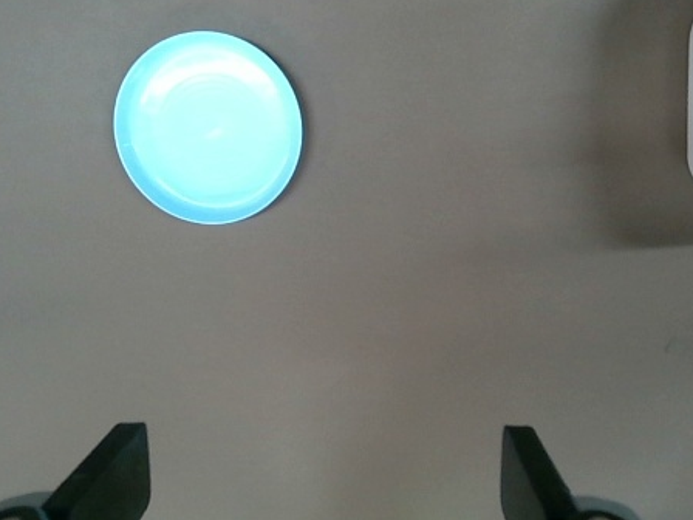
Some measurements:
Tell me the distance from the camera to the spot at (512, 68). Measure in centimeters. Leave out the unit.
56.3
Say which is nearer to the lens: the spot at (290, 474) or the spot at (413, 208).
spot at (413, 208)
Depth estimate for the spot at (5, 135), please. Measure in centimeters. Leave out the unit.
61.4
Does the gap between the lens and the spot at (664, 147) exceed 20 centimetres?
yes
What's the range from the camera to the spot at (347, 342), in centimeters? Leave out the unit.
65.0
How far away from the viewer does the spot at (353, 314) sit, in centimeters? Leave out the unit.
64.0
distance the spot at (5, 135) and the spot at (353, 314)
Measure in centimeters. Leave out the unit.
40.3
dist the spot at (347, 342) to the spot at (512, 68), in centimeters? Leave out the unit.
32.6
